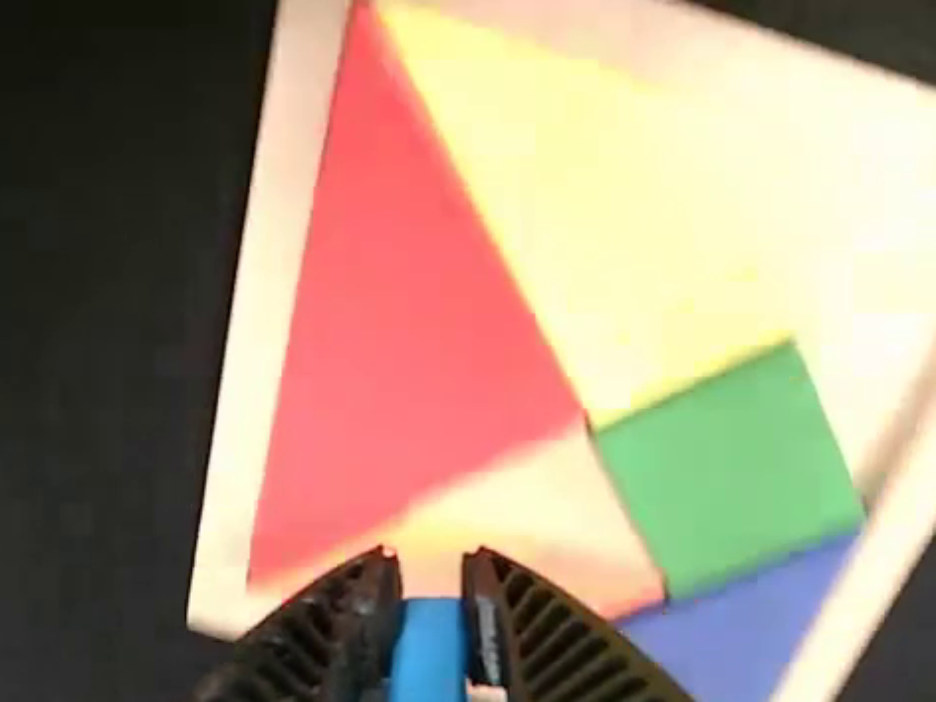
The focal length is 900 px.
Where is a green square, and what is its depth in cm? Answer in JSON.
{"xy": [730, 476], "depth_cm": 15.6}
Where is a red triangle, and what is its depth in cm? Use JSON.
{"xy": [421, 371], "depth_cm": 14.7}
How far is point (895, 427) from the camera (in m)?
0.150
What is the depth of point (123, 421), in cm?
15.9
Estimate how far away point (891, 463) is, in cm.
15.4
